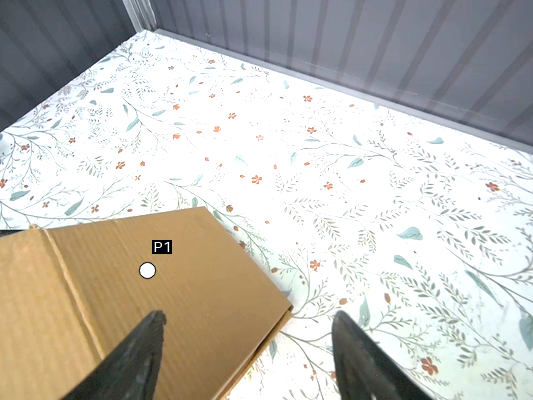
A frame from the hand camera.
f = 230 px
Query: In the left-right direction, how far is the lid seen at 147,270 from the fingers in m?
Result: left 0.075 m
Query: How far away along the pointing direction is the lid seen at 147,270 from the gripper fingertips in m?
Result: 0.069 m
